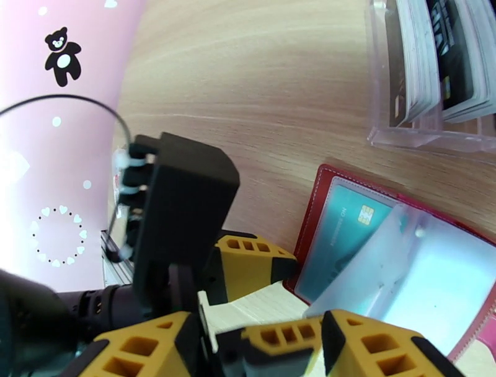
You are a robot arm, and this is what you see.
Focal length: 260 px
Is the robot's tool lined up with the black VIP card near (x=453, y=57), allowing 2 in of error? Reply YES or NO.
NO.
What would it take, sideways and vertically, for the arm to point at the teal-blue credit card near (x=352, y=215)?
2.3 in to the right and 0.0 in up.
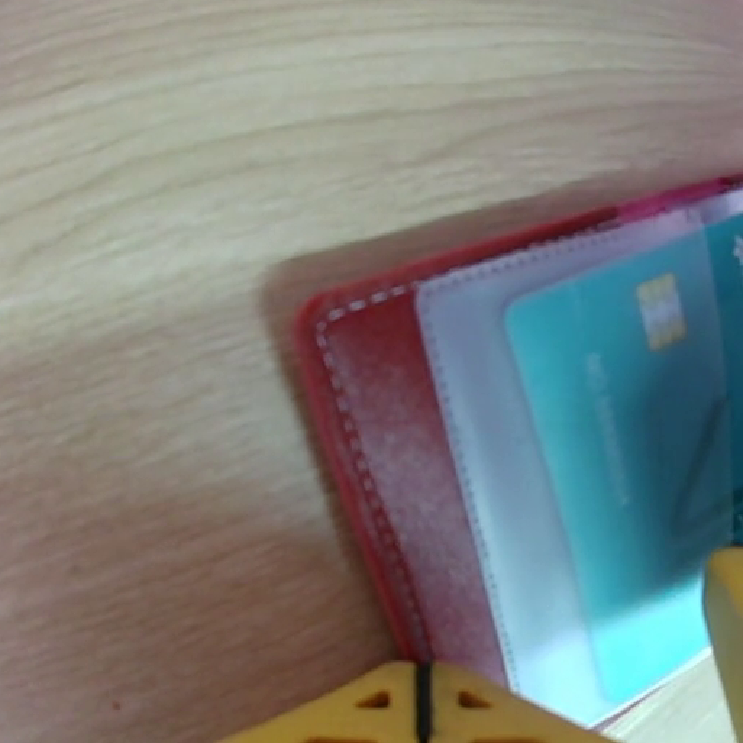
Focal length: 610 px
What would it take, sideways and vertically, for the arm to point at the card holder near (x=367, y=345)?
0.3 in to the left and 2.1 in up.
